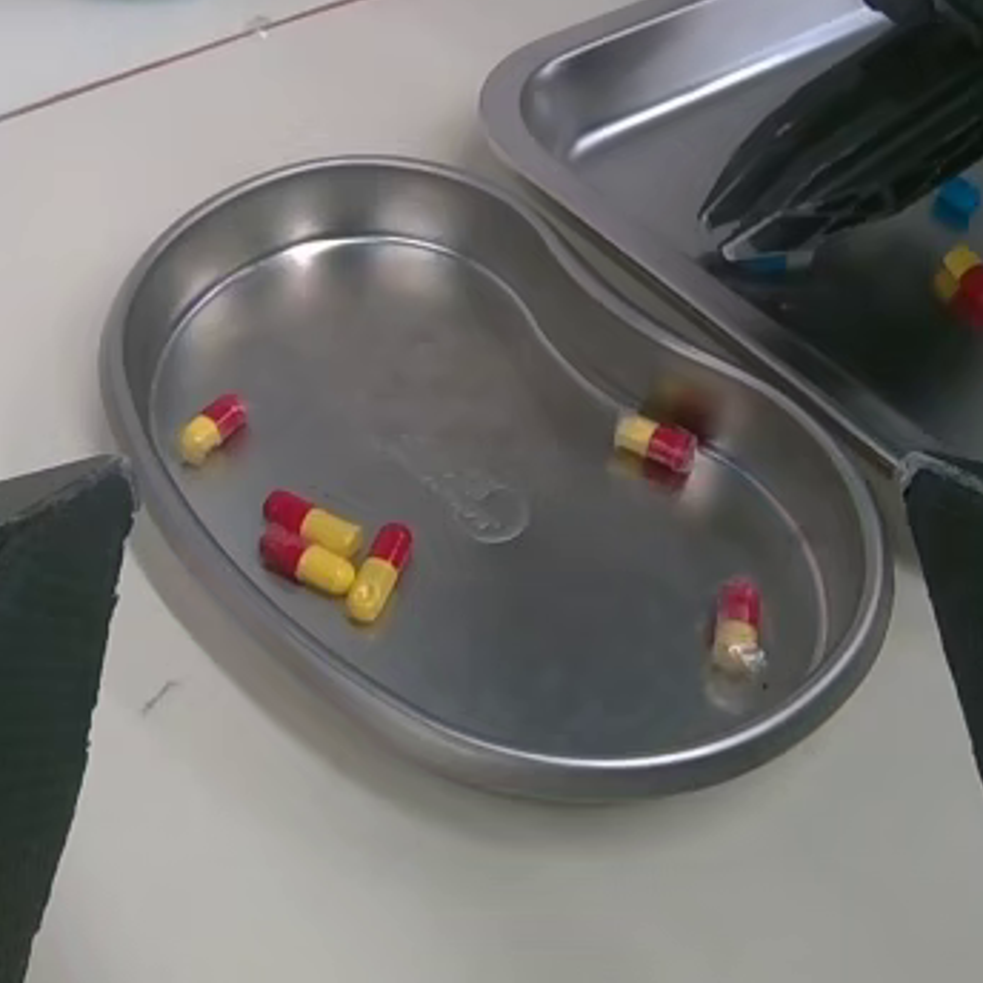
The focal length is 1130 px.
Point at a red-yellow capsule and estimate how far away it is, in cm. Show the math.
Position in the image: (392, 547)
Edges: (355, 621), (402, 526)
Size in pixels = √((402 − 355)² + (621 − 526)²) = 106 px
True size ≈ 2.1 cm
Distance from the camera = focal length × true size ÷ size in pixels = 1130 × 2.1 ÷ 106 = 22.4 cm
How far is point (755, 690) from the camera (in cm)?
20.7
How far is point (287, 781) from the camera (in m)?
0.192
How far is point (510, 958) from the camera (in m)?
0.172
